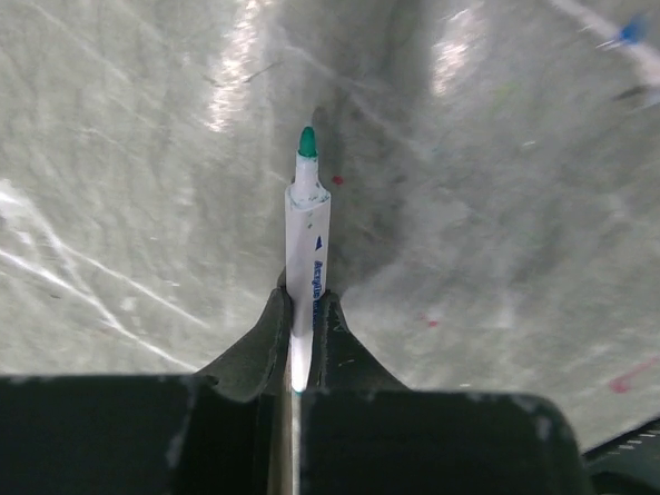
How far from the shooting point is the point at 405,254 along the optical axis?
0.136m

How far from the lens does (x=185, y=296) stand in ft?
0.515

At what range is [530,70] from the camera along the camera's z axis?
9.8 cm

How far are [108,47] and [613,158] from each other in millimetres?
127

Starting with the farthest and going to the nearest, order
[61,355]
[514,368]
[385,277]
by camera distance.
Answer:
[61,355] > [514,368] > [385,277]

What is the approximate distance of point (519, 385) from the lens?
175mm

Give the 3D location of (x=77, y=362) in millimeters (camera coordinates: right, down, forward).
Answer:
(-112, 51, 191)

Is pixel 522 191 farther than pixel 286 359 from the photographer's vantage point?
Yes

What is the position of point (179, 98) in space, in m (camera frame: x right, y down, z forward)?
(-0.038, -0.038, 0.109)

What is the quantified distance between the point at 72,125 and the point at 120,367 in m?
0.116

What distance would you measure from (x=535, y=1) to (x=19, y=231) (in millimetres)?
162

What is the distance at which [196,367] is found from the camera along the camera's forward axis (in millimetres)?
186

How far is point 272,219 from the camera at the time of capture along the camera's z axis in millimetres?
131

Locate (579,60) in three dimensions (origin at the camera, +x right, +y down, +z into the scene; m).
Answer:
(0.055, -0.041, 0.096)

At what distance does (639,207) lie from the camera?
11.8cm

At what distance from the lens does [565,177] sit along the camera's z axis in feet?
0.375

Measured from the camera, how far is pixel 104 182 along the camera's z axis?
12.8 centimetres

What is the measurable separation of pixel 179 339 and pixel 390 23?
0.138 m

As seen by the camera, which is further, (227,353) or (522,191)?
(522,191)

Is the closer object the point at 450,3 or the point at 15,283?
the point at 450,3

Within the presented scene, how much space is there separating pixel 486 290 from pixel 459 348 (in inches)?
1.24

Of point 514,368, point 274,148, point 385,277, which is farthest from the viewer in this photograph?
point 514,368

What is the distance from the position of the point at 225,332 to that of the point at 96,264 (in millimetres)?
52
